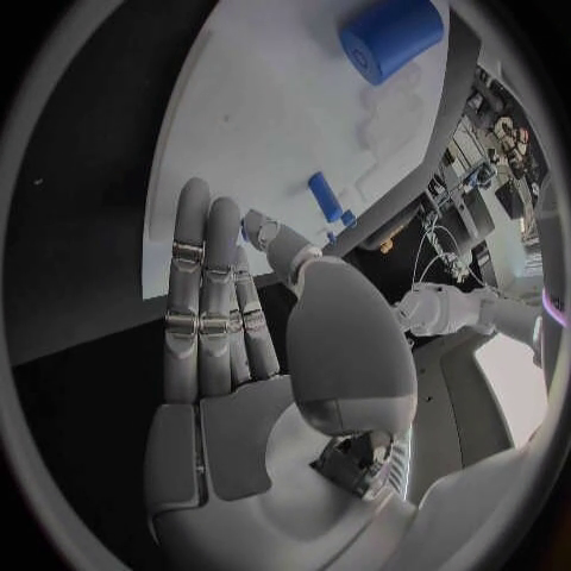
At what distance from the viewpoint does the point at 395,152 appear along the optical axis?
16.2 cm

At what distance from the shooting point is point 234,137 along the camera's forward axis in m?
0.07

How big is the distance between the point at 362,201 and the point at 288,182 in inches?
8.35

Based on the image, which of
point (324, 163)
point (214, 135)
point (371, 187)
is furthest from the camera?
point (371, 187)

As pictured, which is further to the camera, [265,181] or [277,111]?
[265,181]

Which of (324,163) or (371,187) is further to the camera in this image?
(371,187)

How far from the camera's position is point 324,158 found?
125 mm

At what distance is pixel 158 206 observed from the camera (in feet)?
0.26

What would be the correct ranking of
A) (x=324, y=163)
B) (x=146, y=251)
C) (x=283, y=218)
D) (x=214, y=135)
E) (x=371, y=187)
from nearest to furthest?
1. (x=214, y=135)
2. (x=146, y=251)
3. (x=324, y=163)
4. (x=283, y=218)
5. (x=371, y=187)

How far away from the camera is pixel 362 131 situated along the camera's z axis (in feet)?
0.37

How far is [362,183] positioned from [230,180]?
0.662ft

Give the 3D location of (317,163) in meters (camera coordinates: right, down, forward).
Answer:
(0.032, -0.087, 0.125)

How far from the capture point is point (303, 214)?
19.9 centimetres

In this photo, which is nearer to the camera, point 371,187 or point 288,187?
point 288,187

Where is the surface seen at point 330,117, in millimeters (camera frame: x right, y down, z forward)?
(36, -99, 89)

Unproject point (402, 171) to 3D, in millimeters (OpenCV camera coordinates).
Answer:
(236, -177, 228)

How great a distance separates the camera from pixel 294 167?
11.5cm

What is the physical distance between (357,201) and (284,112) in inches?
9.16

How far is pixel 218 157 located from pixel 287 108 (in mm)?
46

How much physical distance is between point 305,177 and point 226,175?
74 millimetres

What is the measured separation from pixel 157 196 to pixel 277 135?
79 millimetres

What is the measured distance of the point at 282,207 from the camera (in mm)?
157

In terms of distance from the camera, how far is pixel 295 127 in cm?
8.5
